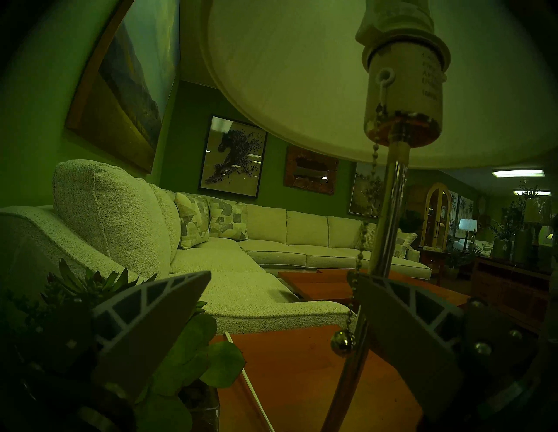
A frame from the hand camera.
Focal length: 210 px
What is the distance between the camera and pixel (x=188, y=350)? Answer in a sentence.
In camera coordinates, pixel (x=188, y=350) has a depth of 7.9 in.
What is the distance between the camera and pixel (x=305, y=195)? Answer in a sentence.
In camera coordinates, pixel (x=305, y=195) has a depth of 116.9 in.
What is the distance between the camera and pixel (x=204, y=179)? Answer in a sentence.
In camera coordinates, pixel (x=204, y=179) has a depth of 97.2 in.
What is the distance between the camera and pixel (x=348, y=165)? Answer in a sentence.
In camera coordinates, pixel (x=348, y=165) has a depth of 126.2 in.
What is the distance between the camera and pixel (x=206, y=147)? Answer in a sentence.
In camera coordinates, pixel (x=206, y=147) has a depth of 96.7 in.
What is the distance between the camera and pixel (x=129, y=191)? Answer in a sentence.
In camera coordinates, pixel (x=129, y=191) has a depth of 20.4 in.
